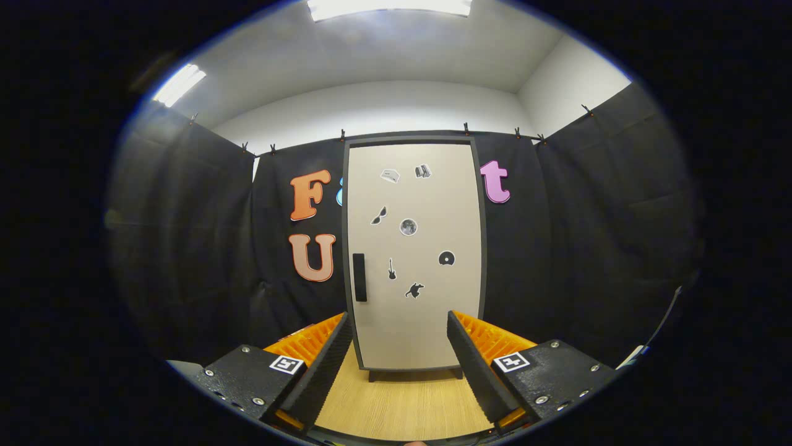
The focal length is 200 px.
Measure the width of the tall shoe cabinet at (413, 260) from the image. Approx. 12.4 inches.
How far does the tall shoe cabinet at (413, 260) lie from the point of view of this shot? Approx. 17.3 inches.
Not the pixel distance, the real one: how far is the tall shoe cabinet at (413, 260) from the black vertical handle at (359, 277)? Approx. 5.1 inches.
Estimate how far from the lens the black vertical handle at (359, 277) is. Approx. 17.3 inches.
